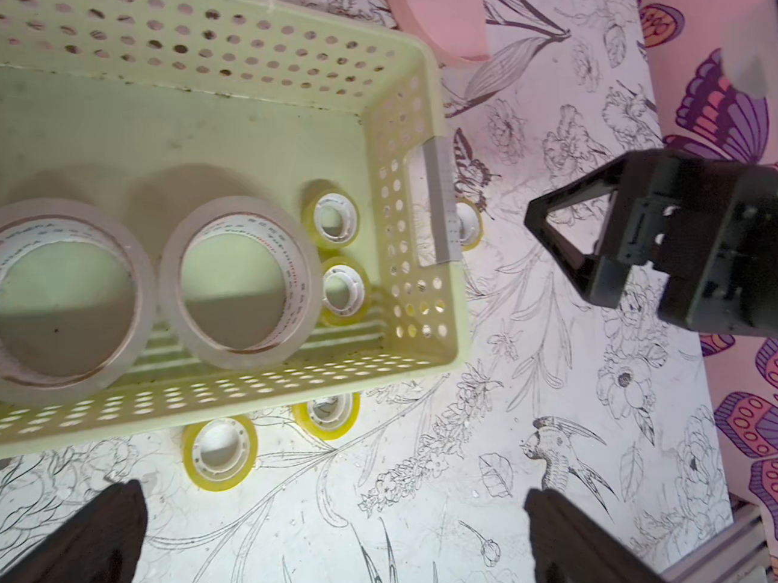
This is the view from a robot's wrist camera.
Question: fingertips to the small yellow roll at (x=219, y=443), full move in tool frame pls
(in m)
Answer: You'd move 0.077 meters left, 0.123 meters down and 0.131 meters forward.

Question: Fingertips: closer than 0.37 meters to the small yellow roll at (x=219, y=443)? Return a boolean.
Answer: true

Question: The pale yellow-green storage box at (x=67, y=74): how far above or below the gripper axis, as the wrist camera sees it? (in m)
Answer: You need 0.081 meters up.

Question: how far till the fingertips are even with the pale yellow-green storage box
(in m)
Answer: 0.224 meters or so.

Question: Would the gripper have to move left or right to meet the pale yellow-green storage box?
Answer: I'd say left.

